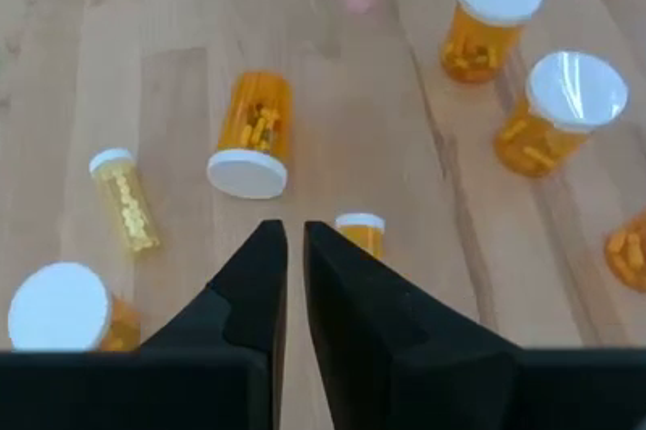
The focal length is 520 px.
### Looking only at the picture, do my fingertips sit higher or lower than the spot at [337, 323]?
higher

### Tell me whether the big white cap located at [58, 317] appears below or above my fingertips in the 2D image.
below

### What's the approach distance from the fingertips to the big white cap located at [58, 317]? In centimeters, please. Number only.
9.1

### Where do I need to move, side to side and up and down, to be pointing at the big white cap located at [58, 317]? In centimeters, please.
left by 9.2 / down by 8.8

